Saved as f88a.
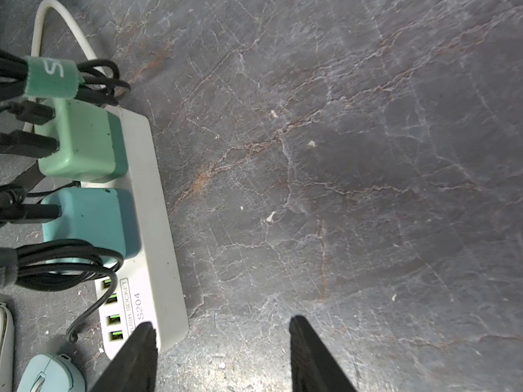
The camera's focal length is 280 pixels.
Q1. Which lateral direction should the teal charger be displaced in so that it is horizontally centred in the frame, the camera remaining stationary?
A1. right

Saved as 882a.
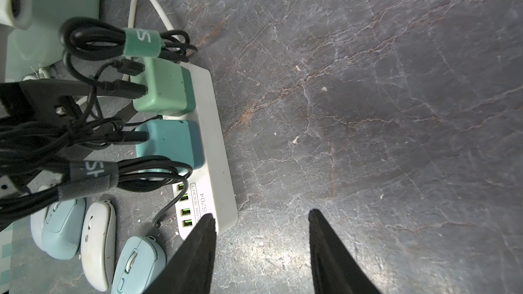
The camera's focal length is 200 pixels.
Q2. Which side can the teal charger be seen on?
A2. left

